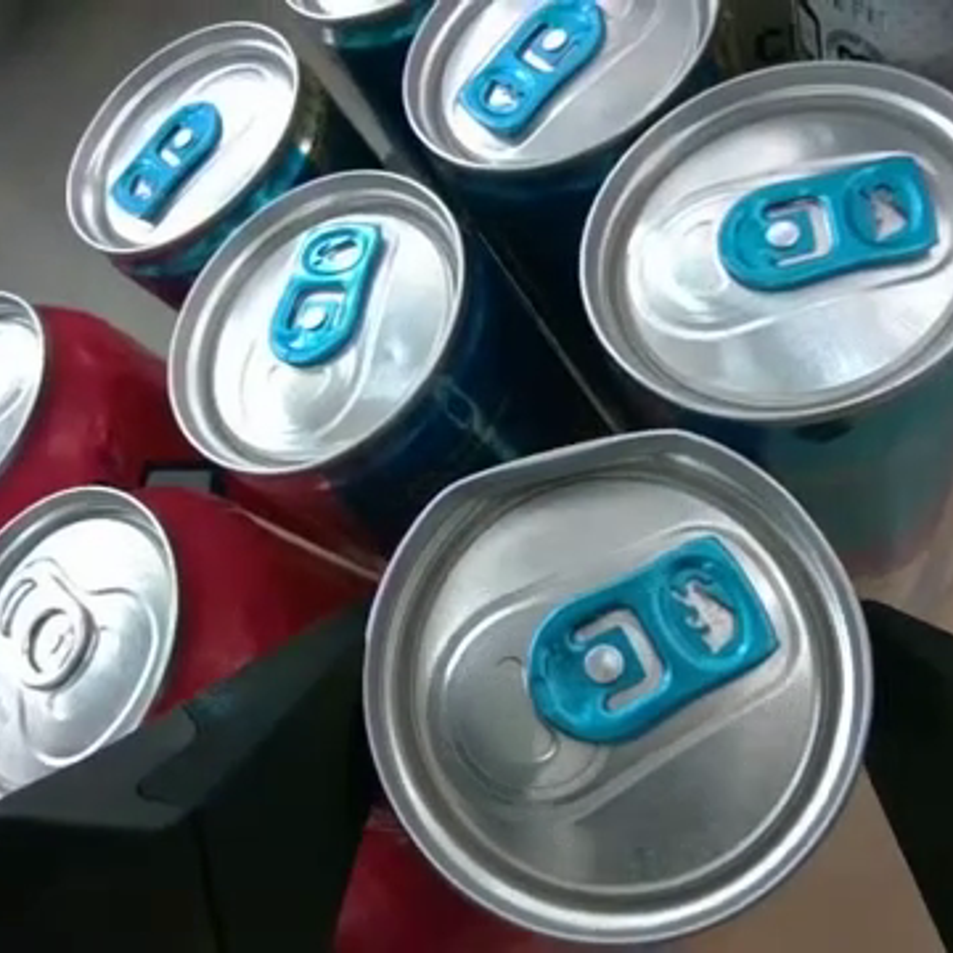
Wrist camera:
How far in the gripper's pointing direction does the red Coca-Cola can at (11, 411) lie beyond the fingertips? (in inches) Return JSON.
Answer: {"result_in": 2.5}
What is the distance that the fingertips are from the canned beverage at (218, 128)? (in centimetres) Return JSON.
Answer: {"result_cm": 11.4}
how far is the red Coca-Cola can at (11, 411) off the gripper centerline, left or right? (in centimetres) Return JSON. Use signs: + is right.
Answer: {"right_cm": -11.3}
